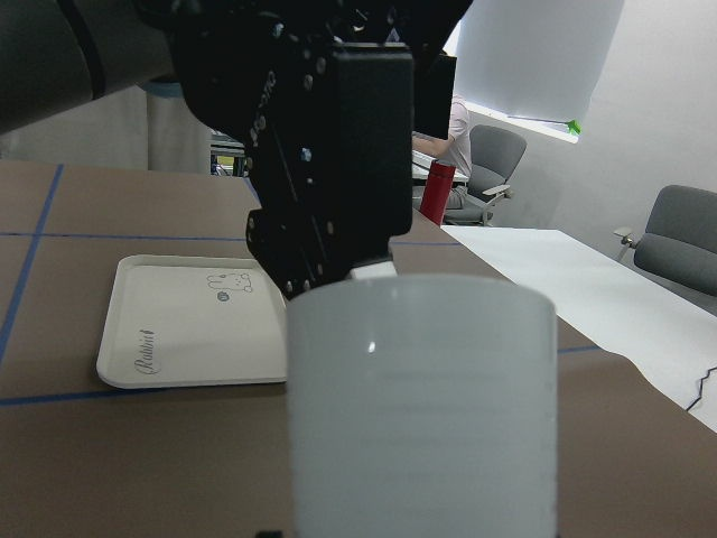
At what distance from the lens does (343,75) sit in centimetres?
15.6

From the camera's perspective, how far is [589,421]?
62.4cm

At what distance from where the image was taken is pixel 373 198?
0.170 meters

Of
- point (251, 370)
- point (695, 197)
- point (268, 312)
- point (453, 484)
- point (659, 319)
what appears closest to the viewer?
point (453, 484)

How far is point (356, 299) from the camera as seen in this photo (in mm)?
123

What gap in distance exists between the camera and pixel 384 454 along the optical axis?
11.5 cm

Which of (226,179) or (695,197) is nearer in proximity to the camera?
(226,179)

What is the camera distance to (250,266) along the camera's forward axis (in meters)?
0.834

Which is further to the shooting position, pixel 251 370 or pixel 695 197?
pixel 695 197

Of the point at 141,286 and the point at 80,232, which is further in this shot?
the point at 80,232

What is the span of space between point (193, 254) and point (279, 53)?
2.309 ft

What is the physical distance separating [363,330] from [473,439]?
34 mm

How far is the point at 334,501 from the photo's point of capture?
0.120 meters

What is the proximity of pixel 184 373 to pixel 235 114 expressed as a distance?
418mm

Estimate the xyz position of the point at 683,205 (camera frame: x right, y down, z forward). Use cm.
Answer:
(149.7, -28.5, 238.8)

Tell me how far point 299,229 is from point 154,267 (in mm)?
645

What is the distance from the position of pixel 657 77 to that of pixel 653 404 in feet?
8.533

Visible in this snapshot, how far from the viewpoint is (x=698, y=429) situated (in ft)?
2.133

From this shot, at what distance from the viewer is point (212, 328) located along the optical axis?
2.158 feet

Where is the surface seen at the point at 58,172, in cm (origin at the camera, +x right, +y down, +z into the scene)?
(-63.0, -19.9, 108.3)

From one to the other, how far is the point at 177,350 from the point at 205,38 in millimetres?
463

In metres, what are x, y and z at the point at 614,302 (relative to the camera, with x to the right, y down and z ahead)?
(0.624, 0.085, 1.269)

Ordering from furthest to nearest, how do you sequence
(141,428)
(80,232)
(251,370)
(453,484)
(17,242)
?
1. (80,232)
2. (17,242)
3. (251,370)
4. (141,428)
5. (453,484)
